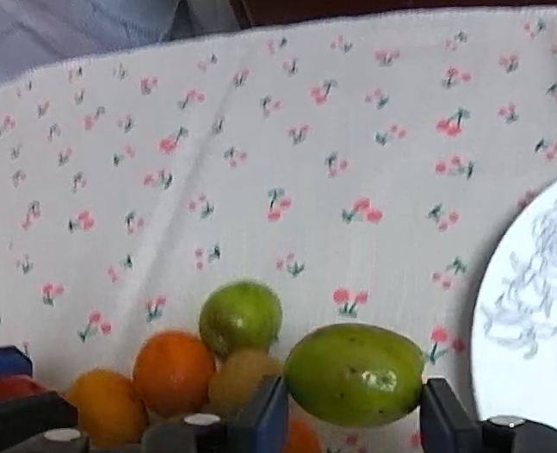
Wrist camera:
### How far from the spot at pixel 442,361 is the spot at pixel 43,450 in cm?
17.1 centimeters.

### How far from the spot at pixel 453,409 is the spot at pixel 282,344 in cm?
14.2 centimeters.

### How far from the spot at pixel 349,418 is the spot at pixel 71,66 in cm?
38.7 centimeters.

### What's the range from the camera to the spot at pixel 349,418 in cm?
14.1 centimeters.

### Estimate depth: the spot at pixel 442,361. I need it in cm.
22.7 centimeters.

### The spot at pixel 453,409 vs the spot at pixel 481,195: is the first one nearer the camera?
Yes.

